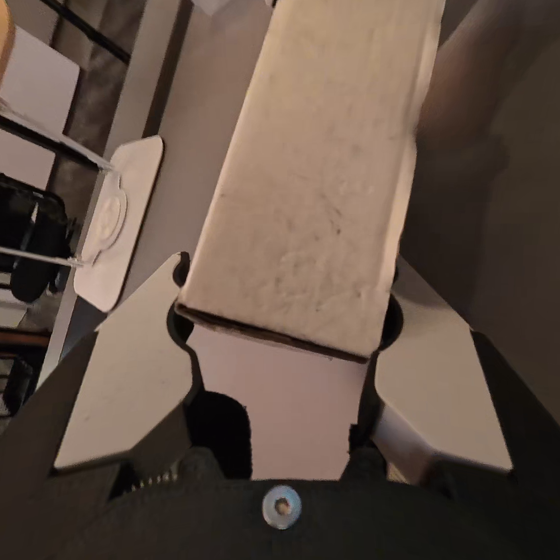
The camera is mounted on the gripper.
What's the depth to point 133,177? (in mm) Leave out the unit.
428
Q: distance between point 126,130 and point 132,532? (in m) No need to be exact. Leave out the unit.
0.56
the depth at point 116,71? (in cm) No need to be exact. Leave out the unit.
324
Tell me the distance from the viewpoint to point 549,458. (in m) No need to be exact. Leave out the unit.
0.06
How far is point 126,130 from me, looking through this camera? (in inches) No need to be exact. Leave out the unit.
19
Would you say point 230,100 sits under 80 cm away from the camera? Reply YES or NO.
YES
